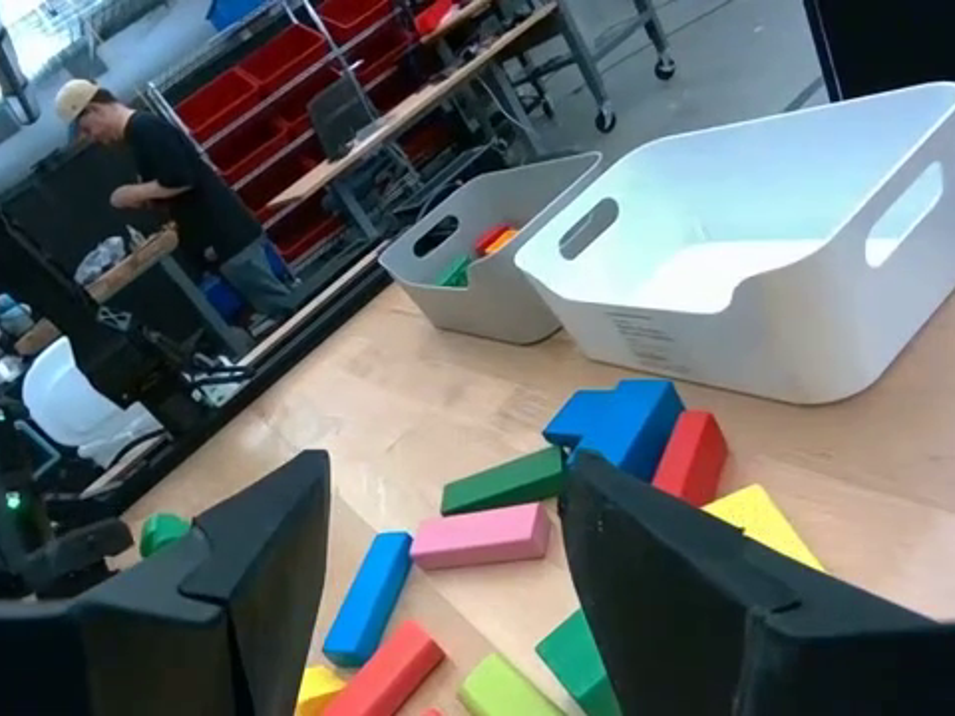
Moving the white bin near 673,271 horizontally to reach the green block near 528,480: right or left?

left

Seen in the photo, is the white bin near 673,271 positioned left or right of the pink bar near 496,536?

right

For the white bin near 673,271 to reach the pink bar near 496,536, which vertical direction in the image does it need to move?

down

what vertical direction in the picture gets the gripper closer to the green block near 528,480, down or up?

down

